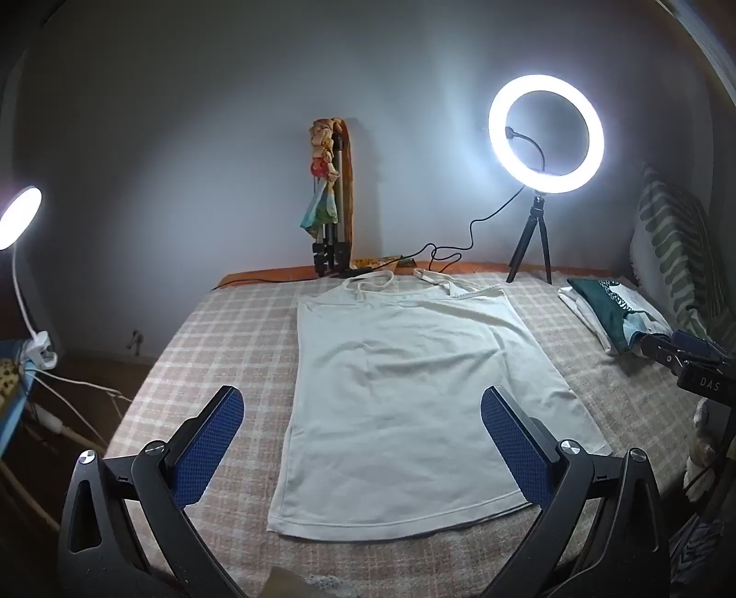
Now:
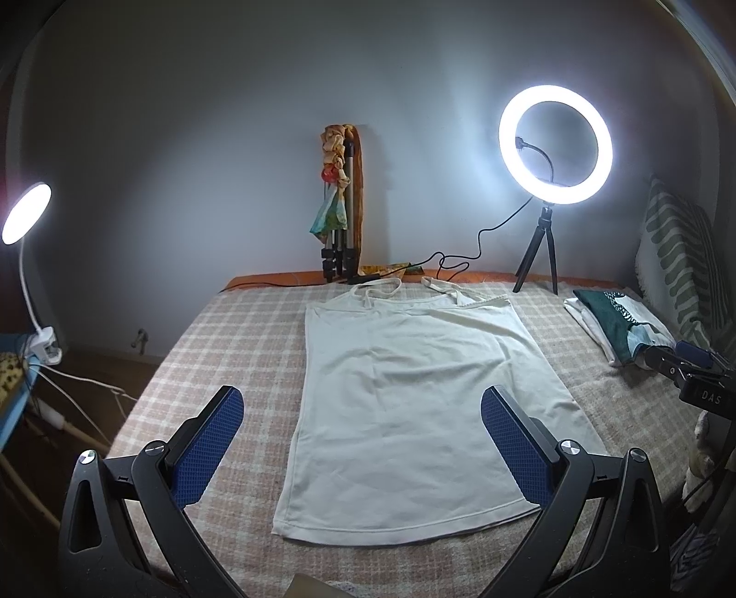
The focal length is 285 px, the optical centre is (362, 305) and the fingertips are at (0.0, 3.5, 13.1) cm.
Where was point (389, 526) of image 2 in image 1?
[386, 520]
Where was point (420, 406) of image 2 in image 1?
[414, 397]
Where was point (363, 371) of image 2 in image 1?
[356, 364]
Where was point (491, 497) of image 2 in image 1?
[489, 489]
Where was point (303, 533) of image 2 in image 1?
[298, 529]
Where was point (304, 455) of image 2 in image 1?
[297, 450]
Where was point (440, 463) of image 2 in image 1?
[436, 455]
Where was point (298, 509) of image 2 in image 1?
[293, 505]
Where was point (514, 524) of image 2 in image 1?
[512, 516]
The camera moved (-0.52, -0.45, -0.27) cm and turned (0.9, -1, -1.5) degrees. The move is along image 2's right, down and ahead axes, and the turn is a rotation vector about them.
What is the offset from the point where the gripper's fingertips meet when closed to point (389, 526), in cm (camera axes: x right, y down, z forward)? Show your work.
Same point in image 1: (386, 520)
Lens distortion: too large to triangulate
Estimated depth ~ 19.4 cm
Right of the camera ~ 2.4 cm
Down from the camera ~ 19.4 cm
From the fingertips = (right, down, depth) - fingertips = (2.4, 19.4, 19.4) - (0.0, 3.5, 13.1) = (2.4, 15.9, 6.3) cm
Between the fingers? no
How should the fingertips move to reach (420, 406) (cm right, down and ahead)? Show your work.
Same point in image 1: (414, 397)
Lens distortion: small
Corrected for the turn = (414, 397) rotated by (-0.9, 1, 1.5) degrees = (417, 404)
Shift in x = 417 - 420 = -3 px, too small to triangulate
Estimated depth ~ 31.8 cm
Right of the camera ~ 6.9 cm
Down from the camera ~ 11.9 cm
From the fingertips = (right, down, depth) - fingertips = (6.9, 11.9, 31.8) - (0.0, 3.5, 13.1) = (6.9, 8.4, 18.7) cm
Between the fingers? no
